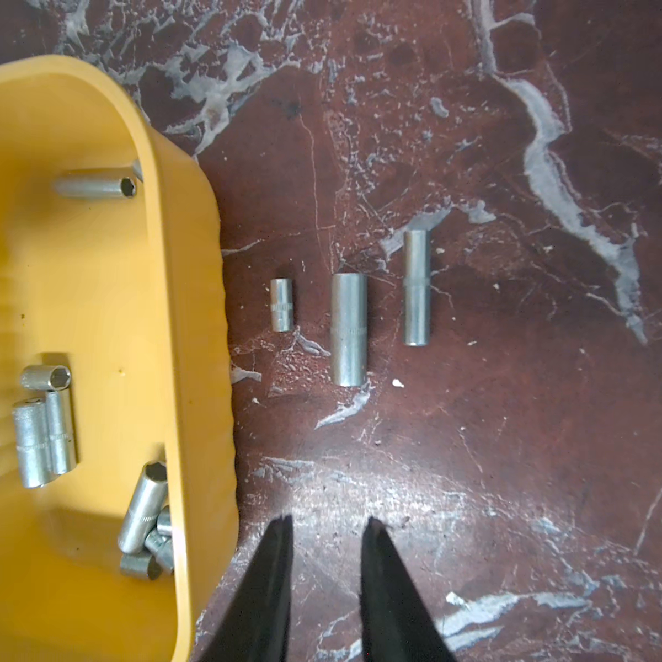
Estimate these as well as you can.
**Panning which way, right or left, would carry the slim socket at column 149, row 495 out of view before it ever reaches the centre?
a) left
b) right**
b) right

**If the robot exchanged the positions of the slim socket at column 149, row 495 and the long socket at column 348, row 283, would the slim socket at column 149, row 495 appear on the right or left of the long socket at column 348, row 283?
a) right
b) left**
a) right

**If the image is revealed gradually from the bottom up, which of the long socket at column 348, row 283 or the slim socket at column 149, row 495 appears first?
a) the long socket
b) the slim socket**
b) the slim socket

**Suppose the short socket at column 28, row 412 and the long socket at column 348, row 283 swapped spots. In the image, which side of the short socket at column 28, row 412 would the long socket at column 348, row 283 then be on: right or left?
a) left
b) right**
a) left

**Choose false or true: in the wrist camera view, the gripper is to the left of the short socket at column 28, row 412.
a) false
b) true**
a) false

